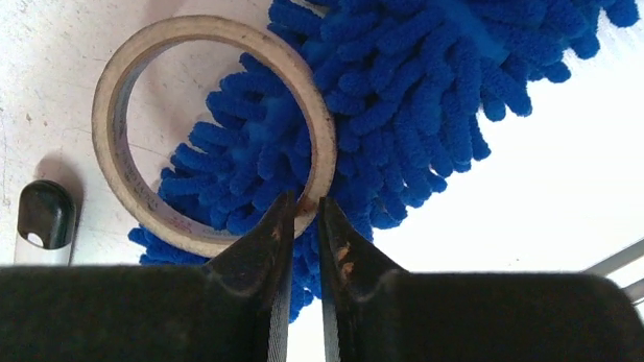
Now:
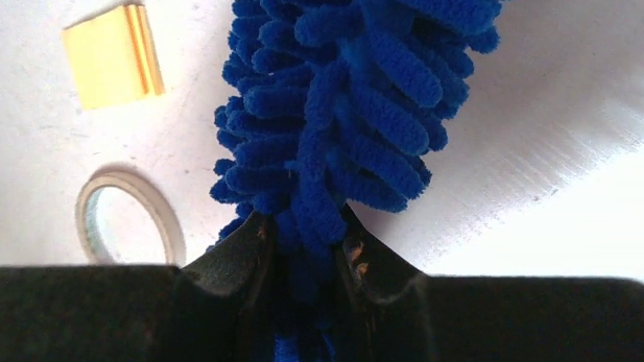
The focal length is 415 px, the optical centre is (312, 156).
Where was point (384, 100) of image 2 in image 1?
moved
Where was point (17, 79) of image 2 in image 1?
out of view
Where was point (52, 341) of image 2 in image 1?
on the gripper
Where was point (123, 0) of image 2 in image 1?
out of view
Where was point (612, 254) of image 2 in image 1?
out of view
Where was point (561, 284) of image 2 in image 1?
on the gripper
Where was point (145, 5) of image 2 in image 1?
out of view
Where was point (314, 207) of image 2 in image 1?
moved
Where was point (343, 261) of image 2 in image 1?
on the gripper
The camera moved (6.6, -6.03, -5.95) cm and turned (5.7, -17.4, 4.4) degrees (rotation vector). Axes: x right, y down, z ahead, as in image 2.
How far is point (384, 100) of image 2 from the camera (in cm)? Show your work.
In image 1: it moved, so can't triangulate
Depth ≈ 9.6 cm
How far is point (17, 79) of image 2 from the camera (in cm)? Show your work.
In image 1: out of view, so can't triangulate
Depth ≈ 30.0 cm
